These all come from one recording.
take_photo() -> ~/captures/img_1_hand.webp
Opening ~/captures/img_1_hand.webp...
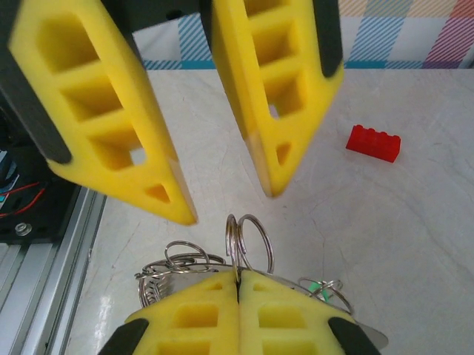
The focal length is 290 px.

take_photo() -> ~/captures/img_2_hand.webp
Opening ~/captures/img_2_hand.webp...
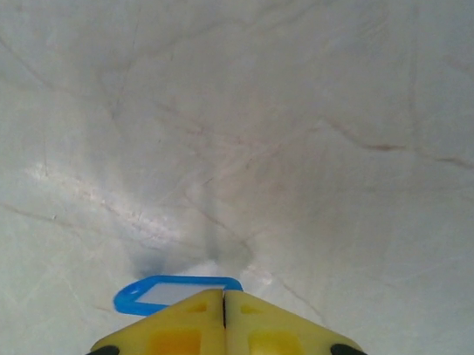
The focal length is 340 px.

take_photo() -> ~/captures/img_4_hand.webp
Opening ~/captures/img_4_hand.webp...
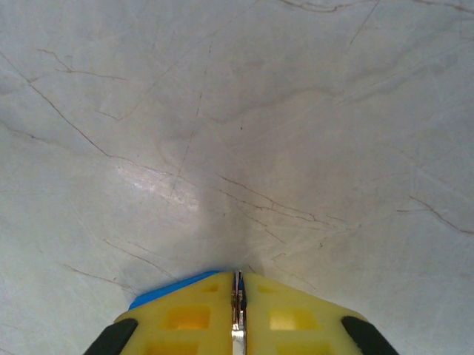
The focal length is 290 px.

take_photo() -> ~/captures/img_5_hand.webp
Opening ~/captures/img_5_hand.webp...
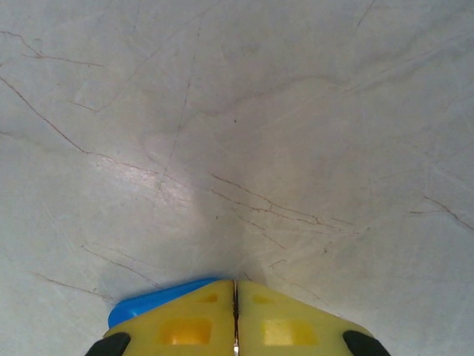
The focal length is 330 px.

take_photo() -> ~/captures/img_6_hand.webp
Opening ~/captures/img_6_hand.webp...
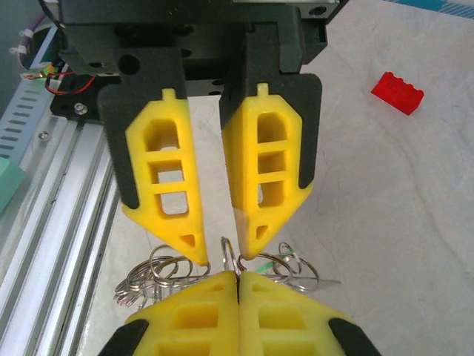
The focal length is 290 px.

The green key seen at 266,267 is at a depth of 29.9 cm.
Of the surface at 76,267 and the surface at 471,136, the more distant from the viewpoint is the surface at 471,136.
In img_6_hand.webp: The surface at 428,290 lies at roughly 31.4 cm from the camera.
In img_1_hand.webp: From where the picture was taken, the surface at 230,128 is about 42.0 cm away.
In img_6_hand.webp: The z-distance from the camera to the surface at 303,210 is 33.2 cm.
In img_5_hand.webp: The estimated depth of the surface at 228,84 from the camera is 7.7 cm.
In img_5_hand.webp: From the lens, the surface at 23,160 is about 9.1 cm away.
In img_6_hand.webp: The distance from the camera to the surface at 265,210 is 10.5 cm.
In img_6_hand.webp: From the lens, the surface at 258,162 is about 11.0 cm away.
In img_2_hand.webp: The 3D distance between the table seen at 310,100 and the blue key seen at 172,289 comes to 8.0 cm.
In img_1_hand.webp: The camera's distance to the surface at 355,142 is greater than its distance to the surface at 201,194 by 5.4 cm.
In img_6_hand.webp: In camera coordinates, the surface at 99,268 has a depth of 27.8 cm.
